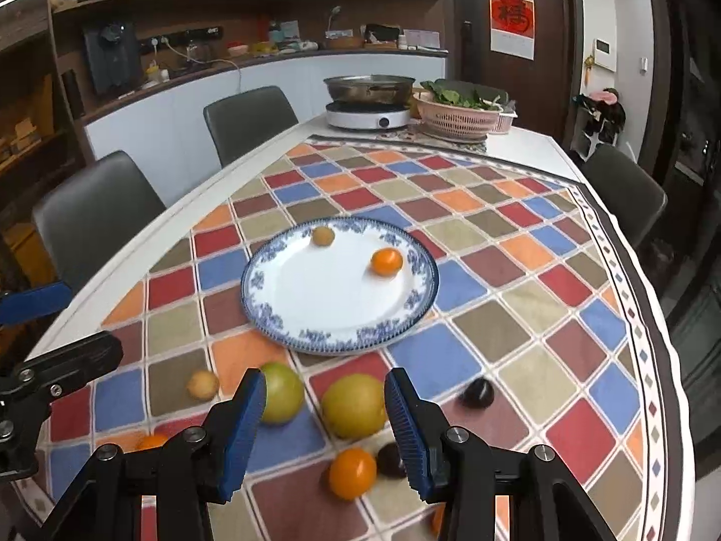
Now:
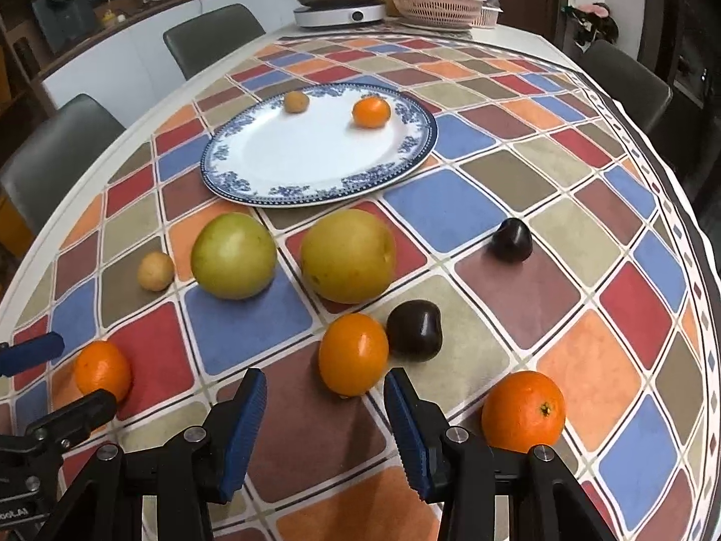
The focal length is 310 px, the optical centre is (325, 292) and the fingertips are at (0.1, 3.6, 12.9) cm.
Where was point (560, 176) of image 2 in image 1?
[538, 323]
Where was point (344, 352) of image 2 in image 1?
[347, 473]
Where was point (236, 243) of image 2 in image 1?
[275, 387]
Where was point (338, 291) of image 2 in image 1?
[347, 432]
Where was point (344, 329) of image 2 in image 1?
[348, 455]
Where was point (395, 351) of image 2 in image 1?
[380, 474]
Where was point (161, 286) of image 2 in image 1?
[207, 397]
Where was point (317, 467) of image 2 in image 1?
[320, 540]
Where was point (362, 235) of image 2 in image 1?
[367, 396]
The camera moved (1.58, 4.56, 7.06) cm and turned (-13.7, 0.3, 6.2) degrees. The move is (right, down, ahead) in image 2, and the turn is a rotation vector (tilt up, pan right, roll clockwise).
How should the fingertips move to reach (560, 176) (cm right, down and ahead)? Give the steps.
In image 1: (538, 323)
Lens distortion: too large to triangulate
Estimated depth ≈ 20.2 cm
Right of the camera ≈ 21.0 cm
Down from the camera ≈ -10.4 cm
Offset = (right, down, depth) - fingertips = (21.0, -10.4, 20.2) - (0.1, 3.6, 12.9) = (20.9, -14.0, 7.3) cm
If I closed now, would that point be between the fingertips? no
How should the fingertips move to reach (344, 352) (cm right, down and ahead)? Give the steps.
In image 1: (347, 473)
Lens distortion: too large to triangulate
Estimated depth ≈ 12.8 cm
Right of the camera = (x - centre x) × depth / focal length = (344 - 325) × 12.8 / 310 = 0.8 cm
Down from the camera = (y - centre y) × depth / focal length = (352 - 292) × 12.8 / 310 = 2.5 cm
Offset = (right, down, depth) - fingertips = (0.8, 2.5, 12.8) - (0.1, 3.6, 12.9) = (0.7, -1.1, -0.1) cm
If I closed now, would that point be between the fingertips? maybe
